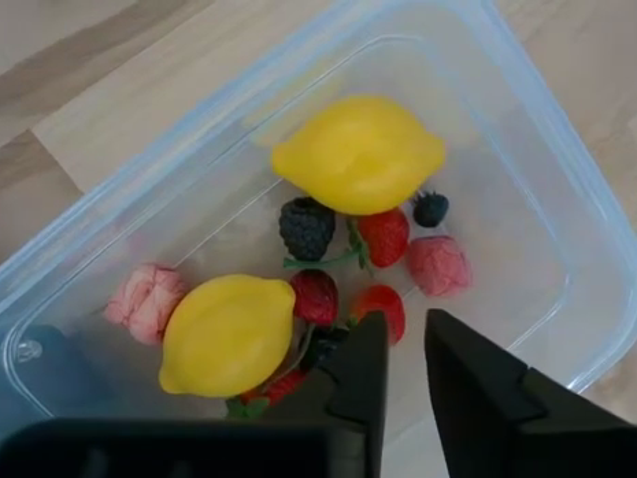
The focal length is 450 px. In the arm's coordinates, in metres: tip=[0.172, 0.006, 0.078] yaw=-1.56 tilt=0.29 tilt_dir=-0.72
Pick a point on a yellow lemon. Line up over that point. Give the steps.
Yellow lemon: pixel (229, 326)
Where the gripper would land: (339, 268)
Gap right in the image ≈ -0.044 m
Gap up in the image ≈ -0.014 m
Image right, in the arm's axes = (cos(yaw), sin(yaw)) = (cos(-1.56), sin(-1.56)) = (0.011, -1.000)
Image up, in the arm's axes = (-sin(yaw), cos(yaw)) = (1.000, 0.011)
Move = gap right * image right + gap up * image up = -0.044 * (0.011, -1.000) + (-0.014) * (1.000, 0.011) = (-0.014, 0.044) m
Goal = tip + move = (0.172, 0.006) + (-0.014, 0.044) = (0.158, 0.050) m
Distance to move = sqrt((-0.014)^2 + 0.044^2) = 0.046 m
Lined up already (within 0.02 m)? 0.046 >= 0.02, so no
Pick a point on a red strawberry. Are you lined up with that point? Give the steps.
Red strawberry: pixel (378, 299)
Where the gripper would land: (339, 268)
Gap right in the image ≈ 0.016 m
Gap up in the image ≈ -0.012 m
Image right, in the arm's axes = (cos(yaw), sin(yaw)) = (cos(-1.56), sin(-1.56)) = (0.011, -1.000)
Image up, in the arm's axes = (-sin(yaw), cos(yaw)) = (1.000, 0.011)
Move = gap right * image right + gap up * image up = 0.016 * (0.011, -1.000) + (-0.012) * (1.000, 0.011) = (-0.012, -0.016) m
Goal = tip + move = (0.172, 0.006) + (-0.012, -0.016) = (0.160, -0.010) m
Distance to move = sqrt((-0.012)^2 + (-0.016)^2) = 0.02000 m
Lined up (within 0.02 m)? 0.02000 >= 0.02, so no
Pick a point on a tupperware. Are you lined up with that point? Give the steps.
Tupperware: pixel (418, 60)
Where the gripper would land: (339, 268)
Gap right in the image ≈ 0.036 m
Gap up in the image ≈ 0.090 m
Image right, in the arm's axes = (cos(yaw), sin(yaw)) = (cos(-1.56), sin(-1.56)) = (0.011, -1.000)
Image up, in the arm's axes = (-sin(yaw), cos(yaw)) = (1.000, 0.011)
Move = gap right * image right + gap up * image up = 0.036 * (0.011, -1.000) + 0.090 * (1.000, 0.011) = (0.090, -0.035) m
Goal = tip + move = (0.172, 0.006) + (0.090, -0.035) = (0.262, -0.029) m
Distance to move = sqrt(0.090^2 + (-0.035)^2) = 0.097 m
Lined up (within 0.02 m)? 0.097 >= 0.02, so no
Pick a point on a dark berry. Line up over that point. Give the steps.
Dark berry: pixel (308, 221)
Where the gripper would land: (339, 268)
Gap right in the image ≈ -0.014 m
Gap up in the image ≈ 0.022 m
Image right, in the arm's axes = (cos(yaw), sin(yaw)) = (cos(-1.56), sin(-1.56)) = (0.011, -1.000)
Image up, in the arm's axes = (-sin(yaw), cos(yaw)) = (1.000, 0.011)
Move = gap right * image right + gap up * image up = -0.014 * (0.011, -1.000) + 0.022 * (1.000, 0.011) = (0.022, 0.014) m
Goal = tip + move = (0.172, 0.006) + (0.022, 0.014) = (0.194, 0.020) m
Distance to move = sqrt(0.022^2 + 0.014^2) = 0.026 m
Lined up already (within 0.02 m)? 0.026 >= 0.02, so no
